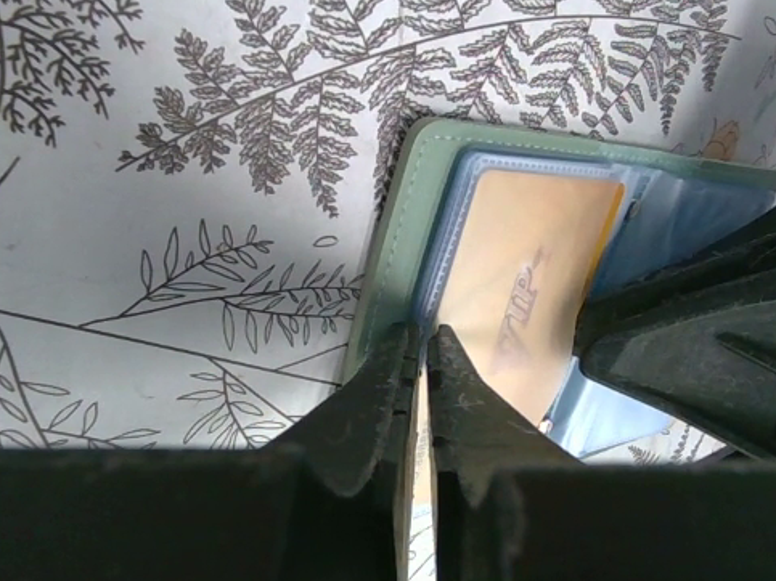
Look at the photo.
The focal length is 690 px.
What's the lateral misalignment of the tan credit card relative to the jaws in millimeters? Roughly is fine. Digits only. Use signs: + is right.
Answer: +28
Teleop check — nudging the hand 57 mm forward, would it still be short of the tan credit card?
Answer: nope
